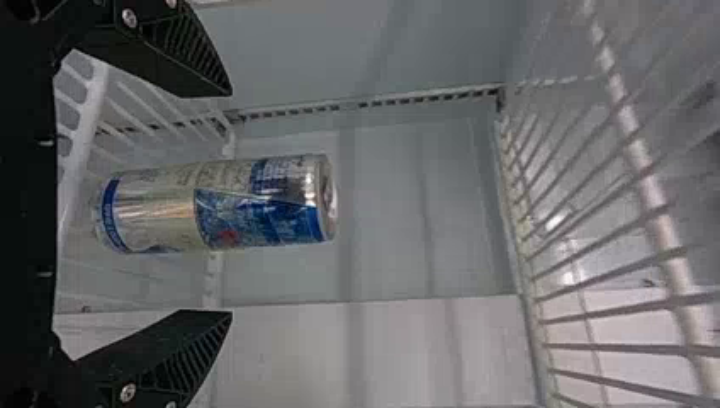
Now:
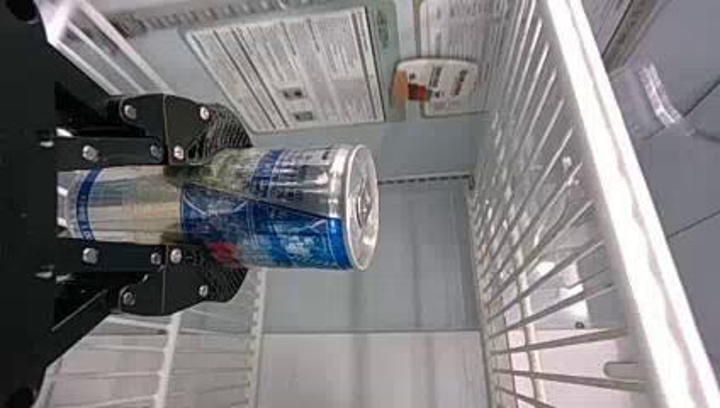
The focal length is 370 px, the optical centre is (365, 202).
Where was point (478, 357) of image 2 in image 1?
[518, 327]
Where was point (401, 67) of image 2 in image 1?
out of view
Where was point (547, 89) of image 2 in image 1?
out of view
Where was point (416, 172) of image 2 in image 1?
[426, 87]
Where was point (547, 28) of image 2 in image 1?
out of view
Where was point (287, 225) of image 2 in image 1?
moved
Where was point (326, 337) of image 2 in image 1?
[307, 307]
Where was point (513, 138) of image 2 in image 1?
out of view
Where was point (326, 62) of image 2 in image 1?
out of view
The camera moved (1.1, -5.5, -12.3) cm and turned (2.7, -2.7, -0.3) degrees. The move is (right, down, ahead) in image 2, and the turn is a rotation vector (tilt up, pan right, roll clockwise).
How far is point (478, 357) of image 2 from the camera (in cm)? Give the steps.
Same point in image 1: (518, 327)
Lens distortion: small
With the camera's turn undone = (518, 327) rotated by (-2.7, 2.7, 0.3) degrees = (541, 351)
Shift in x = 541 - 478 = 63 px
Pixels from centre = 541 - 365 = 176 px
Depth = (focal length * move right - pixels from centre * move ahead) / shift = (370 * 1.1 - 176 * (-12.3)) / 63 = (407 - (-2164.8)) / 63 = 2571.8 / 63 = 40.8 cm
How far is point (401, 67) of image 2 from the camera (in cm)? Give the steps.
Same point in image 1: out of view, so can't triangulate
Depth by eye ≈ 30.4 cm
